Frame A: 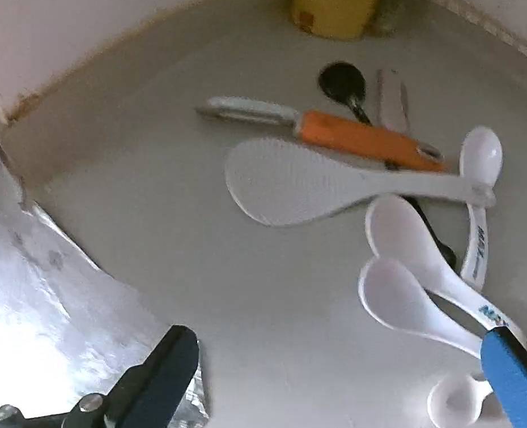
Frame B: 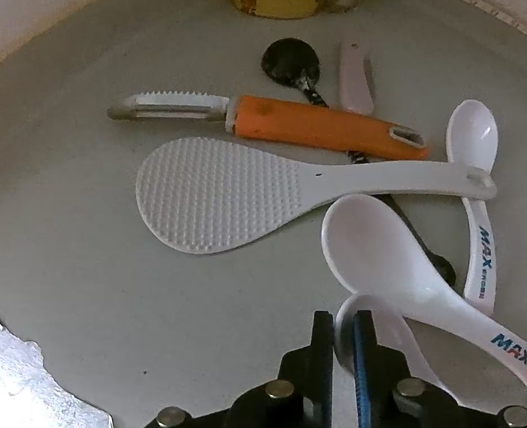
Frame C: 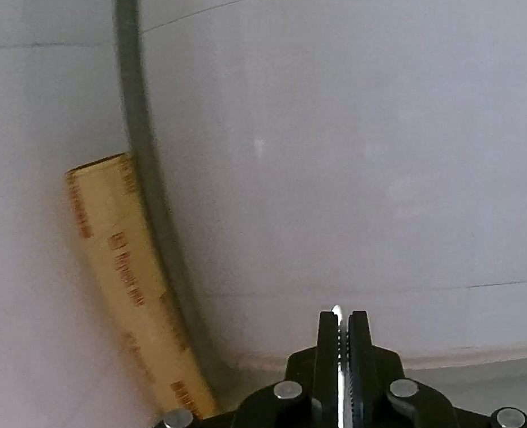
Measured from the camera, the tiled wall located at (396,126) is 0.389 meters away.
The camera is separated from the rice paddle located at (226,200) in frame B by 0.153 meters.
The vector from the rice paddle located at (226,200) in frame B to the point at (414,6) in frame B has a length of 0.313 meters.
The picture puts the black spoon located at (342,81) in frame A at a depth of 0.254 meters.
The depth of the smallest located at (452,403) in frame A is 0.144 meters.
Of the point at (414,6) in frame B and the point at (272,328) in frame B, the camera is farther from the point at (414,6) in frame B.
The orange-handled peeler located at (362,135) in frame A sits 0.219 meters from the camera.
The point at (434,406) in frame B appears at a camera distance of 0.062 meters.
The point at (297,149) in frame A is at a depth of 0.220 meters.
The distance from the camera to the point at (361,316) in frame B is 0.107 meters.
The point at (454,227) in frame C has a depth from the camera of 0.406 meters.
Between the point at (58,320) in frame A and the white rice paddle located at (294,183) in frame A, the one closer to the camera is the point at (58,320) in frame A.
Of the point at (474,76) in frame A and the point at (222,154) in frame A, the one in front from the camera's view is the point at (222,154) in frame A.
